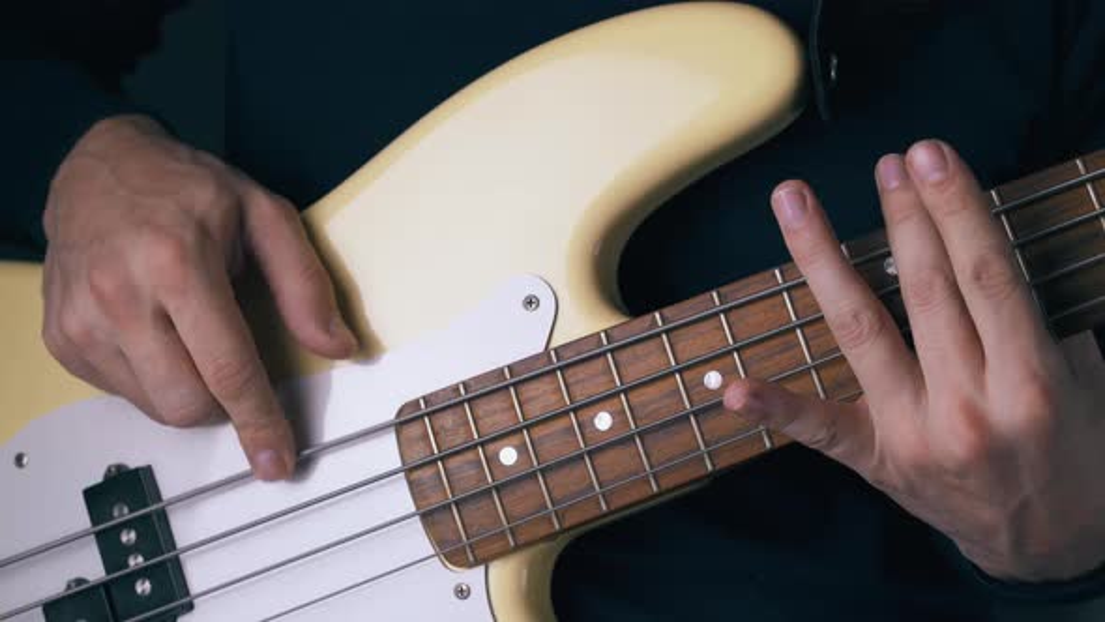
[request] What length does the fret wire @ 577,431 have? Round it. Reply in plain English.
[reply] In the real world, the longest dimension of the fret wire @ 577,431 is about 0.06m.
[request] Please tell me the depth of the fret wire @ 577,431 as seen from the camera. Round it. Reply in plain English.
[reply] The camera depth at the fret wire @ 577,431 is 0.58m.
